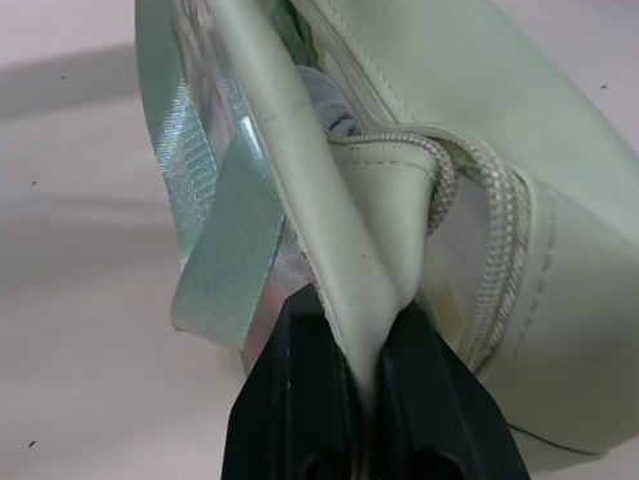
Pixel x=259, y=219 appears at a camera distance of 11.4 cm.
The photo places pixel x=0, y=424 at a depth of 19.6 cm.
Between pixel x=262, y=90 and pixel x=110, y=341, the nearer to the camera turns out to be pixel x=262, y=90.
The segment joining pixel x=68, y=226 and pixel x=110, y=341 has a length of 7.7 cm.
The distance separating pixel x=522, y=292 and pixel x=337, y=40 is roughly 8.1 cm.
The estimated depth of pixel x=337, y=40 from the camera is 13.1 cm.
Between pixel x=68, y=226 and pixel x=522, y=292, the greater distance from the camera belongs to pixel x=68, y=226.
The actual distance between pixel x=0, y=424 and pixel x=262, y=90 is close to 19.2 cm.
